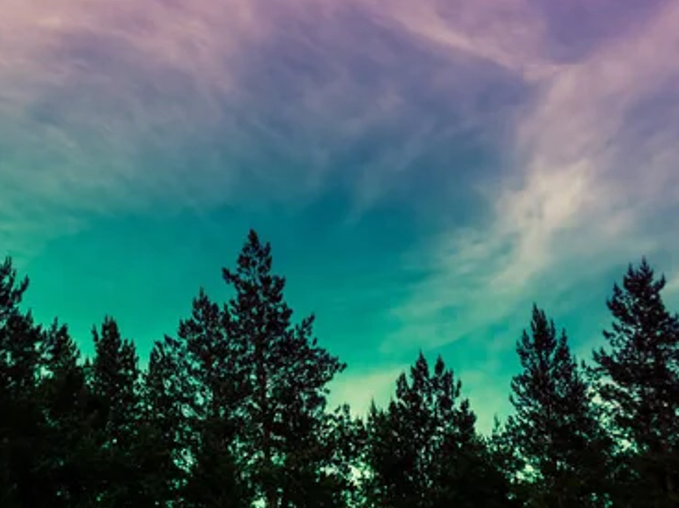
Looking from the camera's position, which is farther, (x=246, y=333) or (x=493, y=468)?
(x=493, y=468)

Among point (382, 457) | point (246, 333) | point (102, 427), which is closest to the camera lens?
point (102, 427)

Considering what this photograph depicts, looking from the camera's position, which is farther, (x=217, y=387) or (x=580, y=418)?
(x=580, y=418)

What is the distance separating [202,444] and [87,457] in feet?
23.4

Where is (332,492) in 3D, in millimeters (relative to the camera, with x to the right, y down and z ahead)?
(-407, 11700, 35715)

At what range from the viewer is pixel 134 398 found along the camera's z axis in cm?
3818

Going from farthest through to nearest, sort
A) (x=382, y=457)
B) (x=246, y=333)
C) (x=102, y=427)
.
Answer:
(x=382, y=457), (x=246, y=333), (x=102, y=427)

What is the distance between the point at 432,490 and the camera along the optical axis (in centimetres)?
4448

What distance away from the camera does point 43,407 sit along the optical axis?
27.2 metres

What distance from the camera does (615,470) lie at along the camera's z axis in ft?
134

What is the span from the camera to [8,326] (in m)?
33.4

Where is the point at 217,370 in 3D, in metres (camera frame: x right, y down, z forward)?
(-6.44, 6.12, 37.70)

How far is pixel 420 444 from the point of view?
4697 centimetres

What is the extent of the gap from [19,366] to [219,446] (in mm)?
9702

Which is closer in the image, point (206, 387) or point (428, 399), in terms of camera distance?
point (206, 387)

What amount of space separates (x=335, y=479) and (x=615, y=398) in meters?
14.4

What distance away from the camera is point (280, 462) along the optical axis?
114ft

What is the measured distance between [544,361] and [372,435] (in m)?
12.7

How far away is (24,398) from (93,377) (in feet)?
27.2

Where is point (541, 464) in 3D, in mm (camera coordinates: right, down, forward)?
(11984, 12626, 44668)

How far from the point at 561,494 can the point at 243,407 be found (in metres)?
18.4

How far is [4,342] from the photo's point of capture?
106 feet

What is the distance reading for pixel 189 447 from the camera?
35.3 metres
